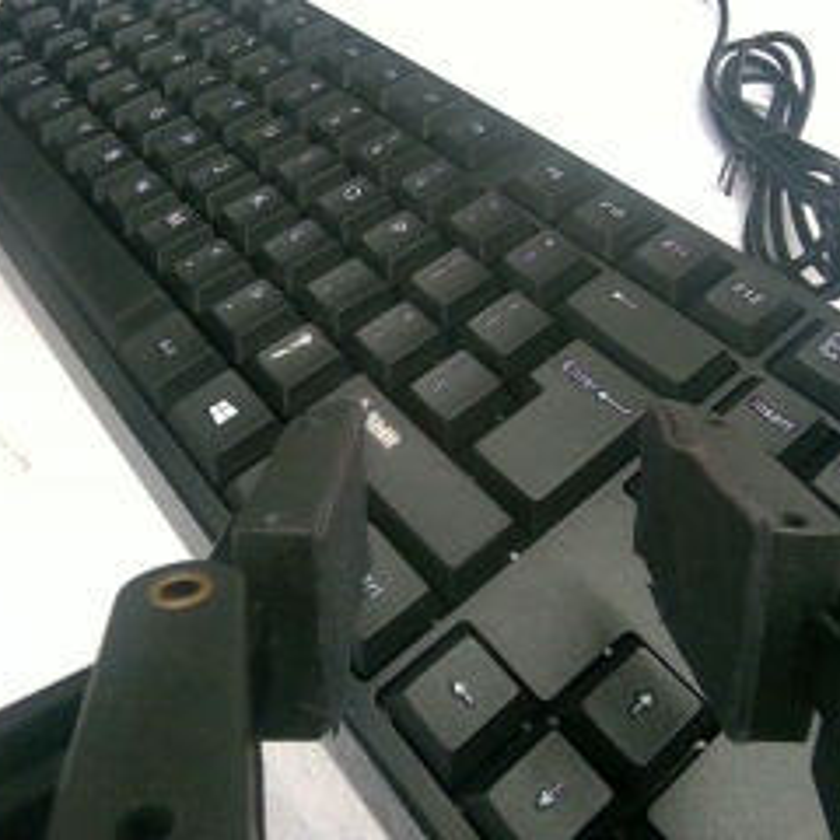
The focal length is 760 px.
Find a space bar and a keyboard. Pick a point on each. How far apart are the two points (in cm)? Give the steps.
Space bar: at (120, 299), depth ≈ 17.5 cm
Keyboard: at (295, 236), depth ≈ 18.0 cm
Difference in the image plane ≈ 4.2 cm
Depth difference = 18.0 − 17.5 = 0.5 cm
Distance = √(difference in the image plane² + depth difference²) = √(4.2² + 0.5²) = 4.2 cm
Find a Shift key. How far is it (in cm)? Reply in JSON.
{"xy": [435, 516], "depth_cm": 13.4}
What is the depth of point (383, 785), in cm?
11.7
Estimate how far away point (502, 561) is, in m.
0.133
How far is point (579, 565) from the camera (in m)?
0.130
